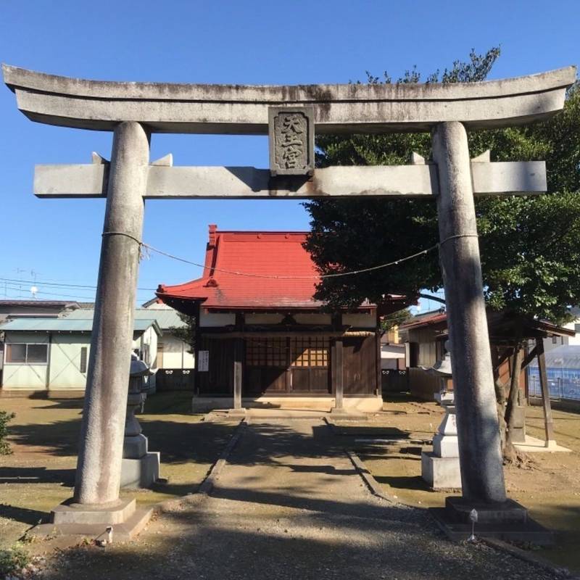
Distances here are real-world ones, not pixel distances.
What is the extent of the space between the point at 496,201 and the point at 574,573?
5.06 metres

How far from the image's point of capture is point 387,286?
971cm

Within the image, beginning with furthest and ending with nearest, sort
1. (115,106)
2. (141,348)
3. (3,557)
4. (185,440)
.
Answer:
(141,348) > (185,440) > (115,106) > (3,557)

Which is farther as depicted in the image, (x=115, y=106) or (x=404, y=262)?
(x=404, y=262)

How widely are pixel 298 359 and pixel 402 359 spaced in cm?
2299

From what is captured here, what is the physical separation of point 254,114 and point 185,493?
214 inches

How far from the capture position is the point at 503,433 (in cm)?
1013

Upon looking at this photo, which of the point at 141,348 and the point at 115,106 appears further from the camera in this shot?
the point at 141,348

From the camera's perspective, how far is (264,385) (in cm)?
1909

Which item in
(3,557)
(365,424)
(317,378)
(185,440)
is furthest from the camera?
(317,378)

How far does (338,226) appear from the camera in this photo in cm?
990

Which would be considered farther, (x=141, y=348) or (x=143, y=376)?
(x=141, y=348)

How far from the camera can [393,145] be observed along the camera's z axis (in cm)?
918

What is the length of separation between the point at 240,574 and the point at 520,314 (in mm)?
6987

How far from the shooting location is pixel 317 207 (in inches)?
400

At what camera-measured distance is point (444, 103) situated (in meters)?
6.46

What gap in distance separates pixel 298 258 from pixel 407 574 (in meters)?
17.7

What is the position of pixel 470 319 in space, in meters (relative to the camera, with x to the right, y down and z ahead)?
(2.06, 0.34, 6.00)

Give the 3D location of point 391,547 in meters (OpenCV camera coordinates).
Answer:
(1.01, 2.55, 5.21)

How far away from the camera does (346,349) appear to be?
1916 cm

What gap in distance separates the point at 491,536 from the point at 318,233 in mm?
6382

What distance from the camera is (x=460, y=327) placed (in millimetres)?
6047

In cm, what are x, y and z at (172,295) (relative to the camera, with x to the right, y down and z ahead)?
(-395, 18, 1769)
